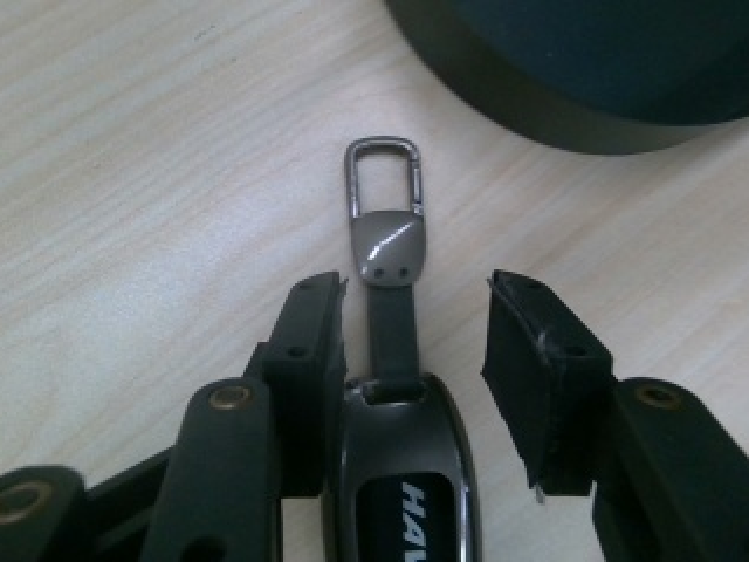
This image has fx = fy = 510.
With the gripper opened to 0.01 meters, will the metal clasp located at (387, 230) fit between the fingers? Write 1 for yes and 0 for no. 0
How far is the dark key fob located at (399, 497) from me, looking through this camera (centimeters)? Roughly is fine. Roughly 12 centimeters.
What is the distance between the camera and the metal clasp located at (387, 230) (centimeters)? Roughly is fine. That's 14 centimeters.
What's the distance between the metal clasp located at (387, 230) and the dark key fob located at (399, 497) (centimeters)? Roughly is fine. 7 centimeters or so.
